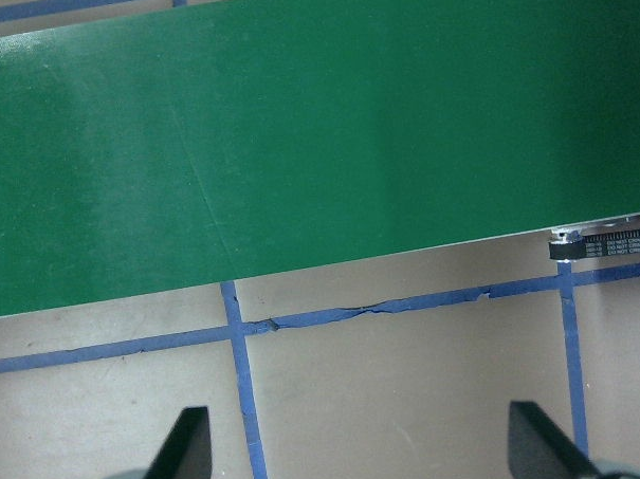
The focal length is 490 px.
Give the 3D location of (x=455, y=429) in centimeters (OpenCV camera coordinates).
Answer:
(9.9, 14.0, 36.1)

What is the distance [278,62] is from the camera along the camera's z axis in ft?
0.88

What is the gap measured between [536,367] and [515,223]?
14.0 centimetres

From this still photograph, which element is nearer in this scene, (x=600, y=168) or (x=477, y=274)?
(x=600, y=168)

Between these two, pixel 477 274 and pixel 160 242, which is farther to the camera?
pixel 477 274

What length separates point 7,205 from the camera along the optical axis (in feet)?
0.89

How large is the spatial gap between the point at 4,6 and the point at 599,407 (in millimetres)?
504

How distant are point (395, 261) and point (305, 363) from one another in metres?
0.10

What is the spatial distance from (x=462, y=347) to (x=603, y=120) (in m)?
0.17

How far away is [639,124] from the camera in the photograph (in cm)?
27.2

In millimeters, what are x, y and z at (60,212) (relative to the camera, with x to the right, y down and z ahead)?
(-144, -15, 273)

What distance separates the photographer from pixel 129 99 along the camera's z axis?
0.880 feet

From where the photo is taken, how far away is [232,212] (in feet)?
0.90

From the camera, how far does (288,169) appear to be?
0.27m

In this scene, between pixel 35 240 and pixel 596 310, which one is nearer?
pixel 35 240

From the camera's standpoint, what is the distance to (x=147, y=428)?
0.36 meters

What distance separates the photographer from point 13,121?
0.880ft

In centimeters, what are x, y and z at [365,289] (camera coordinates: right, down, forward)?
(3.2, 3.5, 35.0)

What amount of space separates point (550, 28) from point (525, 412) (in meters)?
0.22

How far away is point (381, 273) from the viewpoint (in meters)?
0.35

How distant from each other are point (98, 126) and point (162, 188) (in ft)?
0.16
